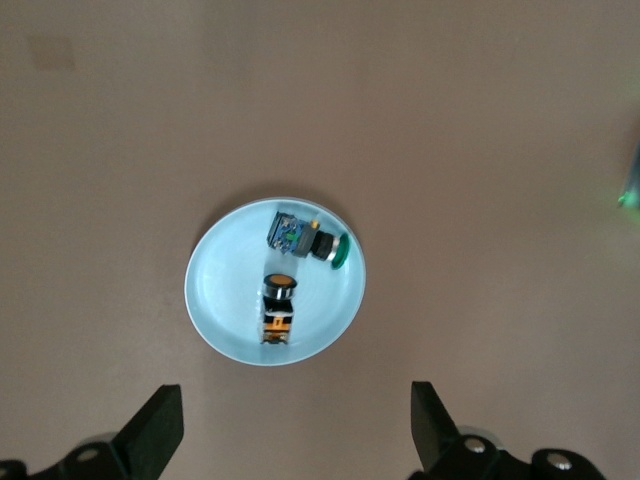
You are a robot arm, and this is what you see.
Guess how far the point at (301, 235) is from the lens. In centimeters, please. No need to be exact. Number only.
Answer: 37
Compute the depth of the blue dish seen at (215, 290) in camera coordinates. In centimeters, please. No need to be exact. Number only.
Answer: 40
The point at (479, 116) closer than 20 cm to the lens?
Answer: Nope
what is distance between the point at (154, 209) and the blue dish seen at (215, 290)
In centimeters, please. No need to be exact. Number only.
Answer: 10
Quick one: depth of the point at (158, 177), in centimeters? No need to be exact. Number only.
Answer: 35
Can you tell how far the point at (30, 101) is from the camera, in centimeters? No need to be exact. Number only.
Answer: 31
